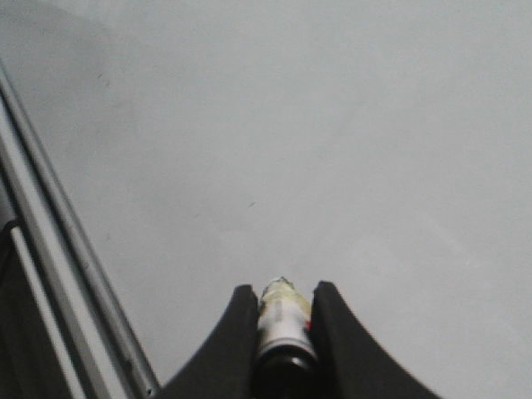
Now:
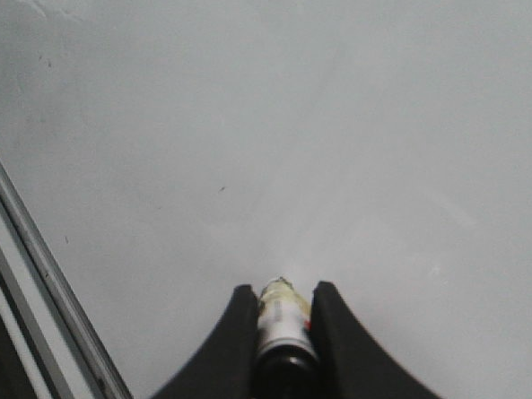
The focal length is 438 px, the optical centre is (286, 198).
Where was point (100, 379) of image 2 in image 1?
[128, 361]
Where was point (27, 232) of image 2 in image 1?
[73, 228]
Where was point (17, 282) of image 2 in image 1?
[59, 271]
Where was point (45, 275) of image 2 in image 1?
[85, 266]
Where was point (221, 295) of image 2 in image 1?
hidden
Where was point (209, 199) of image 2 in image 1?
[237, 213]
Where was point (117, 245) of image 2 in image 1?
[153, 245]
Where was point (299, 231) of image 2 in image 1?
[310, 246]
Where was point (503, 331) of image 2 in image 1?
[466, 339]
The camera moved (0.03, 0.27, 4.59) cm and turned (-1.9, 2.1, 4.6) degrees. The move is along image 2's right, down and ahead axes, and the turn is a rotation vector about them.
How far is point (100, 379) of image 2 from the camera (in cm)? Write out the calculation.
In image 1: (128, 361)
Lens distortion: small
Without the rotation = (128, 361) rotated by (1.9, -2.1, -4.6) degrees = (125, 359)
Parallax in x = 125 - 100 = 25 px
Pixels from centre = 125 - 286 = -161 px
Depth = (focal length × move right - pixels from centre × move ahead) / parallax = (438 × 0.03 - (-161) × 4.59) / 25 = (13.14 - (-738.99)) / 25 = 752.13 / 25 = 30.1 cm
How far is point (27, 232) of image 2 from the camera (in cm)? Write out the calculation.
In image 1: (73, 228)
Lens distortion: small
Without the rotation = (73, 228) rotated by (1.9, -2.1, -4.6) degrees = (56, 232)
Parallax in x = 56 - 27 = 29 px
Pixels from centre = 56 - 286 = -230 px
Depth = (focal length × move right - pixels from centre × move ahead) / parallax = (438 × 0.03 - (-230) × 4.59) / 29 = (13.14 - (-1055.7)) / 29 = 1068.84 / 29 = 36.9 cm
